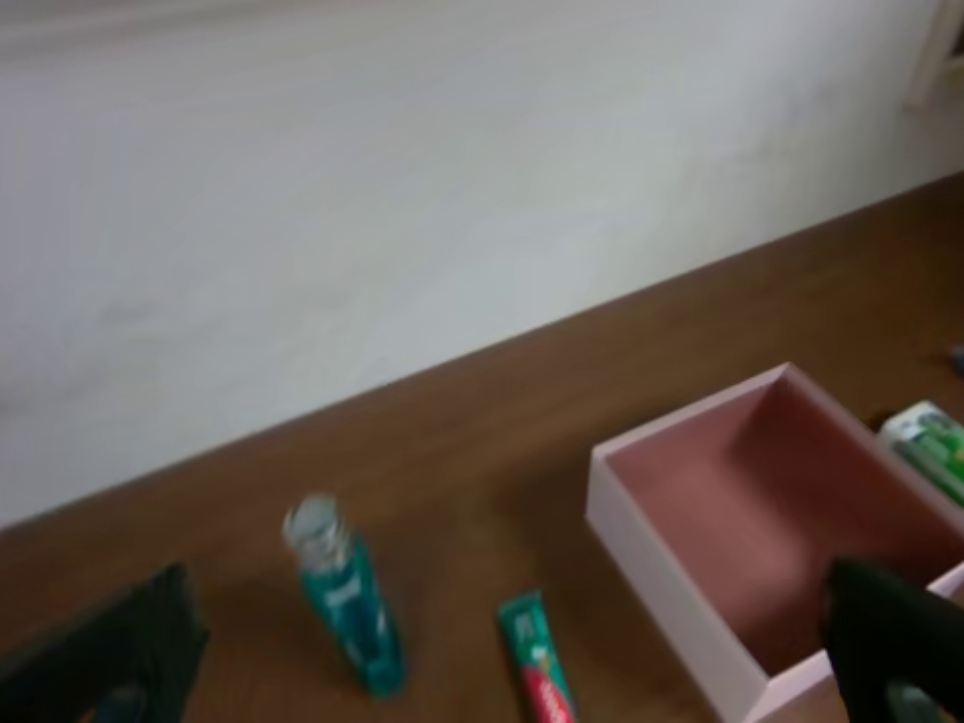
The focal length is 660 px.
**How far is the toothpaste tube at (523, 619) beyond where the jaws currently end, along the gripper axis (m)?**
In the pointing direction, the distance still to close between the jaws and the toothpaste tube at (523, 619) is 0.276 m.

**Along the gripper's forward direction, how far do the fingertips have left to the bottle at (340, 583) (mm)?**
Looking down the gripper's axis, the fingertips are behind the bottle at (340, 583) by 201 mm.

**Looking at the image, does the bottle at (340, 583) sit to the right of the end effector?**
no

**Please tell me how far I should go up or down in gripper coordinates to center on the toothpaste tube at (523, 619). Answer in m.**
In the tool frame, the vertical correction needed to align with the toothpaste tube at (523, 619) is 0.308 m down.

